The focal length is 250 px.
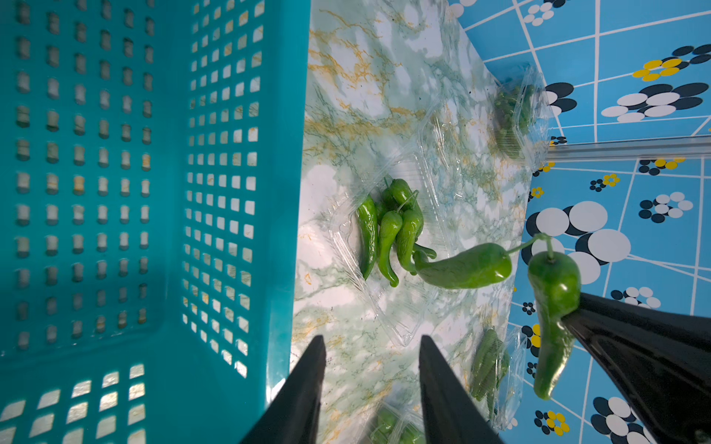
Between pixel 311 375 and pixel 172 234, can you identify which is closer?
pixel 311 375

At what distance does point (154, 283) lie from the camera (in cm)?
16.4

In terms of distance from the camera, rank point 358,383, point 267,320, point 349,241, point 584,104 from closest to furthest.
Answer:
1. point 267,320
2. point 349,241
3. point 358,383
4. point 584,104

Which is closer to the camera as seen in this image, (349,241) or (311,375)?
(311,375)

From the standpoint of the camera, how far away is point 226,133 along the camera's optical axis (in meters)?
0.13

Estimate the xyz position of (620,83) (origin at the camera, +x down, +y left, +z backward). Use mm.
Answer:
(-218, -471, -460)

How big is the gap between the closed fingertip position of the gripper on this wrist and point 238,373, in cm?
7.9

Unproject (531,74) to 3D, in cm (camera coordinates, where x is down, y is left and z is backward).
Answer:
(-23.9, -31.2, -47.1)

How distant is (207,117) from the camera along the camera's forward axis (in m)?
0.14

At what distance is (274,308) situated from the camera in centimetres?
11.7

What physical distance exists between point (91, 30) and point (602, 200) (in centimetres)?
92.7

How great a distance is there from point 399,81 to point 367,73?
5.5 cm

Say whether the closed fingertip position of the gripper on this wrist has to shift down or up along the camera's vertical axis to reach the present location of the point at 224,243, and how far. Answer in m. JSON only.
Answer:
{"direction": "up", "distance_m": 0.033}

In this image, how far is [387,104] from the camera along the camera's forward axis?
0.30 meters

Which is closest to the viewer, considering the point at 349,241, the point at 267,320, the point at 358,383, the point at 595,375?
the point at 267,320

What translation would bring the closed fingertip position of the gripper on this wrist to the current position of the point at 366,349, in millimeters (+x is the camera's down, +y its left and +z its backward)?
(114, -1, -216)

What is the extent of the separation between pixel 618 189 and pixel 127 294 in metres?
0.93

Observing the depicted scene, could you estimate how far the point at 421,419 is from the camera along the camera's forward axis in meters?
0.31

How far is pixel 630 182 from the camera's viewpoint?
0.62 metres

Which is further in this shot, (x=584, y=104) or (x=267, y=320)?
(x=584, y=104)

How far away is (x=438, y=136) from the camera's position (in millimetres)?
381

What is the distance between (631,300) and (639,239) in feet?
0.45

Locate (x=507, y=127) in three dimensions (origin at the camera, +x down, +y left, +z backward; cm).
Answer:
(-14.7, -27.1, -47.9)

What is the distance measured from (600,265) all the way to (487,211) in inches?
14.54

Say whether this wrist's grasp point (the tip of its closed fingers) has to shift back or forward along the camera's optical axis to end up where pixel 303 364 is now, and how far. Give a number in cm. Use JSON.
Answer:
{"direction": "back", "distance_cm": 1.8}

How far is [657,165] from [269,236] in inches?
35.20

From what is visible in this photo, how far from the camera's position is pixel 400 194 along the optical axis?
0.912 ft
